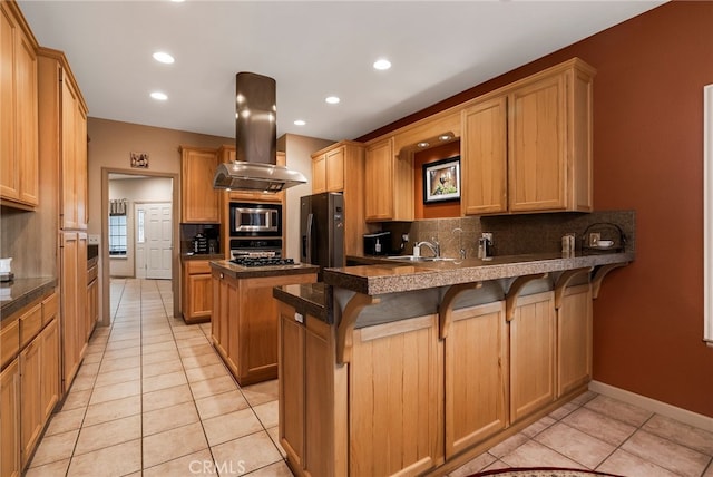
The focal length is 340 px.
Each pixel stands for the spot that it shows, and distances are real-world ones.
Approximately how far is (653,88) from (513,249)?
1586 mm

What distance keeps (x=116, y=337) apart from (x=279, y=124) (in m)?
3.55

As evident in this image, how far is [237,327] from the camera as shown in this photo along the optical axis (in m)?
2.90

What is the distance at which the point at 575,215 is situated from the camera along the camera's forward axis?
2.87 metres

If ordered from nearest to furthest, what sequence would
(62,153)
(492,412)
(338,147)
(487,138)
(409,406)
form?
(409,406), (492,412), (62,153), (487,138), (338,147)

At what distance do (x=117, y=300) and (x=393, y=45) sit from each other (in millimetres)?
6808

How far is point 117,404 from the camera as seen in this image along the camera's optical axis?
8.54 feet

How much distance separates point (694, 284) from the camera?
229 centimetres

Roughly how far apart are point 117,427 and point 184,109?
3646mm

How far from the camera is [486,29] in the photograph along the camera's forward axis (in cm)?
269

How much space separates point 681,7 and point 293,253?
4854 millimetres

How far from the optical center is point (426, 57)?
3.12 metres

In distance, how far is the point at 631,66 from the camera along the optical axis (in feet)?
8.43

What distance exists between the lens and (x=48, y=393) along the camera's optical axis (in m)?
2.18

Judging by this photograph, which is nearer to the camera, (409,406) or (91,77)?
(409,406)

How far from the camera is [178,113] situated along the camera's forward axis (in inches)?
177

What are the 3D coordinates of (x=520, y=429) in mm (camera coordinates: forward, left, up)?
(2205, -1063, -1236)

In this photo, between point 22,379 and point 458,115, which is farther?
point 458,115

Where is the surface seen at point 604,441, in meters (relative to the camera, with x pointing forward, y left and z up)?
(2.11, -1.54, -1.26)

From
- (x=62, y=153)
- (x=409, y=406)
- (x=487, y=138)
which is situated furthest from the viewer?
(x=487, y=138)

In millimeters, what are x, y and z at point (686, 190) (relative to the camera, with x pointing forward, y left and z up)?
(2309, -2238, 328)

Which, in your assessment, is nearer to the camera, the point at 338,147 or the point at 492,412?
the point at 492,412

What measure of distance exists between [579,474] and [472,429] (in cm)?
58
